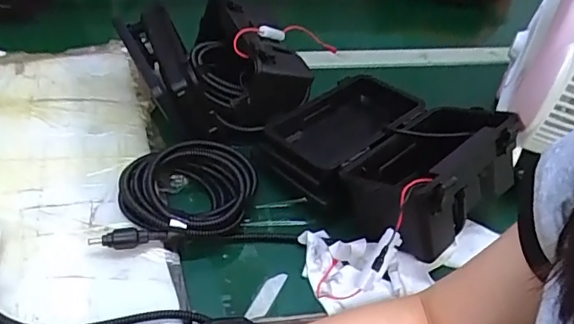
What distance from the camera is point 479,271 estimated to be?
0.36m

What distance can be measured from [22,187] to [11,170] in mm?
30

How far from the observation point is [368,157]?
49.4cm

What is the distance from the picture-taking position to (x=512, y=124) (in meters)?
0.48

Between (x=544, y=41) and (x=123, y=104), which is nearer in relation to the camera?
(x=544, y=41)

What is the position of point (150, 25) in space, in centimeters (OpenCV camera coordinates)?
(-15.5, -15.4, 57.5)

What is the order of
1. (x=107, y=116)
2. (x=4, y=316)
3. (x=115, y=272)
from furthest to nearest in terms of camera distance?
(x=107, y=116) → (x=115, y=272) → (x=4, y=316)

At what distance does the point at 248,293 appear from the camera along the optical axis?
0.45 m

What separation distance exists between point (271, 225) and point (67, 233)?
189 millimetres

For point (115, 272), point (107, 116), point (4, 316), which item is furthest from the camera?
point (107, 116)

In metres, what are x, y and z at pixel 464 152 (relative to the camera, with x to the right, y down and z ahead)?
(0.162, -0.008, 0.464)

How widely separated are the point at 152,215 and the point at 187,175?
0.09 metres

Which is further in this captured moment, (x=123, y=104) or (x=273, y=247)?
(x=123, y=104)

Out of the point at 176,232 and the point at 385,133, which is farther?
the point at 385,133

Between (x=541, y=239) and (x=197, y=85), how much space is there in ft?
1.11

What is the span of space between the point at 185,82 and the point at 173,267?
0.18 metres

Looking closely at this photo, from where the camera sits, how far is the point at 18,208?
0.48 meters

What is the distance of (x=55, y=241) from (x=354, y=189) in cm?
27.4

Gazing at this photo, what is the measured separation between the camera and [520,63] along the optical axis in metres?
0.55

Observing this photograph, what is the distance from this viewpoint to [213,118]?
535 millimetres

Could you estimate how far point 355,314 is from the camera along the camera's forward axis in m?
0.40

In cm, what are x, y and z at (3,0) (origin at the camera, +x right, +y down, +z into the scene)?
(-42.8, -24.4, 76.7)

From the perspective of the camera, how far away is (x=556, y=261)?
0.953 feet
